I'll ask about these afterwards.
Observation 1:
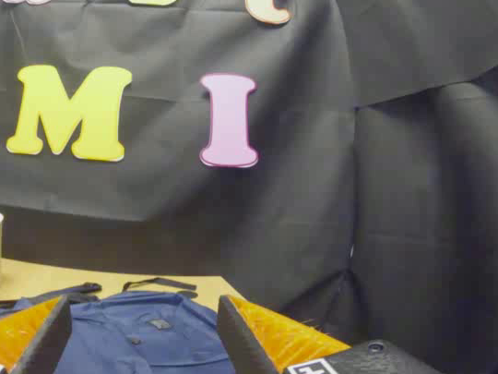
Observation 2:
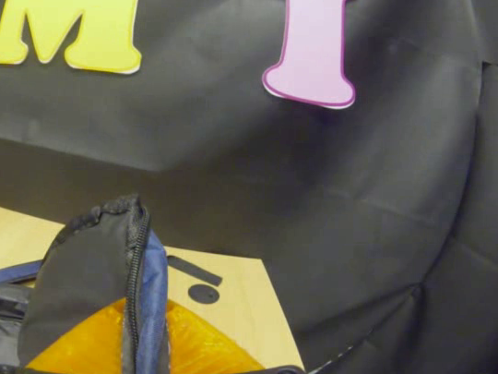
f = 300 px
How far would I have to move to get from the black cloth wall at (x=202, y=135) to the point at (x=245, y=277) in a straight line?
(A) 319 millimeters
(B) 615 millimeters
A
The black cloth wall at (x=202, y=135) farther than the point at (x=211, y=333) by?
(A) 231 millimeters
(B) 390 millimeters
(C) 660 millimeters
B
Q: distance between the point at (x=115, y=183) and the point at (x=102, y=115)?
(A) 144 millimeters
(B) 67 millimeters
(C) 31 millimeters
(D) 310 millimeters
A
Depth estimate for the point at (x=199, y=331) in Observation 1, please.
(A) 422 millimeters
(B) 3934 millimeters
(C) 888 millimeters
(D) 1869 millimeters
A
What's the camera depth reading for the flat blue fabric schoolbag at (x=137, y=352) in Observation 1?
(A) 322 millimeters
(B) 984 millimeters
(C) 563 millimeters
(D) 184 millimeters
A
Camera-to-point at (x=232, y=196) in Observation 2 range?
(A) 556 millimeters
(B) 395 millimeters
A
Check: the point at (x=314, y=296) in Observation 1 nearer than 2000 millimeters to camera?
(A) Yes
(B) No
A
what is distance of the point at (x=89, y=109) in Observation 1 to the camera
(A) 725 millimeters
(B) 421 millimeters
A
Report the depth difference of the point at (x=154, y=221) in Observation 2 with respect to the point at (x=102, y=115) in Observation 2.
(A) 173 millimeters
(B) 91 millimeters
B
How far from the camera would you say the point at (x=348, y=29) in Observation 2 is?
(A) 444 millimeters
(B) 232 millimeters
A
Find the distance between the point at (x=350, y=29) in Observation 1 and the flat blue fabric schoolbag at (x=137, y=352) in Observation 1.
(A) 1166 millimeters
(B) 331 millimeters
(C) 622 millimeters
A
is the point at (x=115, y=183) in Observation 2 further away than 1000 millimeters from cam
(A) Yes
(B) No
B
